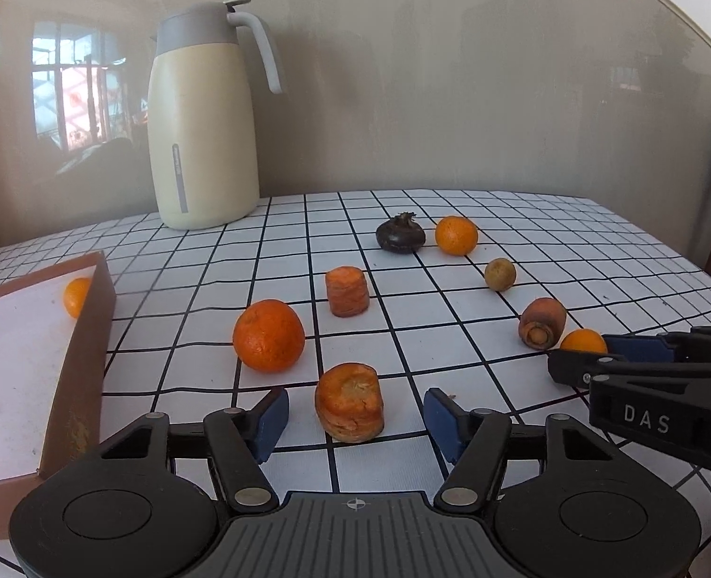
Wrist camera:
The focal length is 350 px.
Query: how far away is the large mandarin seen at <268, 335> from the camera in this shot
Answer in cm.
Result: Approx. 17.3 cm
Query: How far do you reckon the large mandarin seen at <268, 335> is from the brown tray seen at <80, 358>, in cm?
Result: Approx. 10.9 cm
Query: Which one's nearer, the carrot chunk seen at <350, 402> or the cream thermos jug seen at <200, 126>?
Result: The carrot chunk
